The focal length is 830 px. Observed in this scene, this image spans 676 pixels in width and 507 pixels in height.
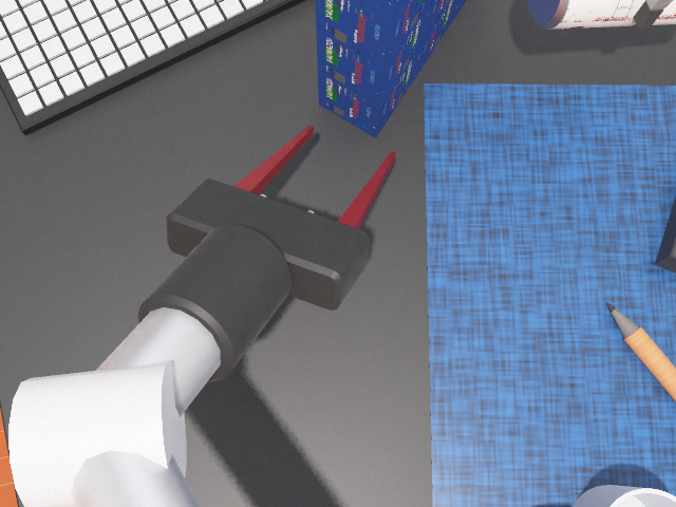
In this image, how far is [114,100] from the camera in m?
0.720

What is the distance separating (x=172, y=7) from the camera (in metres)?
0.723

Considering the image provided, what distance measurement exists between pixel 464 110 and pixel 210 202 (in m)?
0.289

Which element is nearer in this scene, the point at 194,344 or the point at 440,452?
the point at 194,344

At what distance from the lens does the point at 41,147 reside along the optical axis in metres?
0.709

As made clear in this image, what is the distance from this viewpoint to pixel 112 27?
718mm

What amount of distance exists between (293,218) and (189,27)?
284 mm

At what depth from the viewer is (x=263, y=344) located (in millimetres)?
670

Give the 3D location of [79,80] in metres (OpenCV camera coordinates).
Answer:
(-0.219, -0.147, 0.706)

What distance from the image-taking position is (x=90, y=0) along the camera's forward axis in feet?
2.387

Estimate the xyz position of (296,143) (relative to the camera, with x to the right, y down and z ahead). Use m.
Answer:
(-0.030, -0.081, 0.607)

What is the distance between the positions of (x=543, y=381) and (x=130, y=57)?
43.9cm

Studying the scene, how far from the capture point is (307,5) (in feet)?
2.440

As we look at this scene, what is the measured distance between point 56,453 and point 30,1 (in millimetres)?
493

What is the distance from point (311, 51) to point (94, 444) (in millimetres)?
459

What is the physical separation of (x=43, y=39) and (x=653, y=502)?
2.027ft

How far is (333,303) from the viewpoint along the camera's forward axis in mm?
494

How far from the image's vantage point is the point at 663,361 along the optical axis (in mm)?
652

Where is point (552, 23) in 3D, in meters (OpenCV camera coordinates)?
(0.149, -0.159, 0.577)

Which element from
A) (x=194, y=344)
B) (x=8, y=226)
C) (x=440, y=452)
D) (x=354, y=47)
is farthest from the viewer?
(x=8, y=226)

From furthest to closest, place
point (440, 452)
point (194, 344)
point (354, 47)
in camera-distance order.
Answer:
point (440, 452) > point (354, 47) > point (194, 344)

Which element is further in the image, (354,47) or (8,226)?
(8,226)
